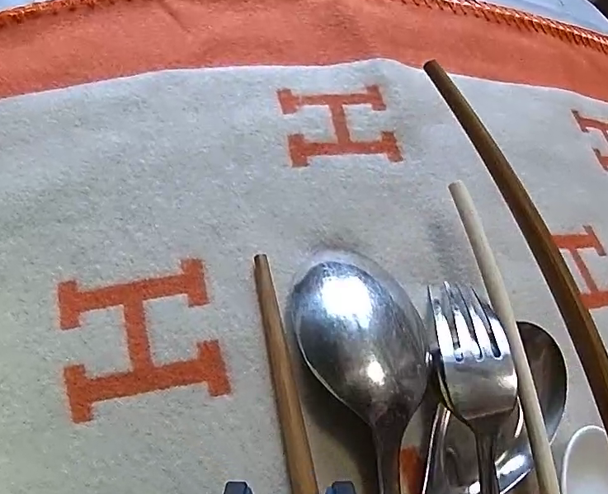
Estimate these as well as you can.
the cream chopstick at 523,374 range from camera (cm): 14
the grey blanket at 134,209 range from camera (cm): 16
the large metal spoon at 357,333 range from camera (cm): 14
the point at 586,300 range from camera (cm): 18
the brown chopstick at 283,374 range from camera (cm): 14
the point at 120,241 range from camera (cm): 15
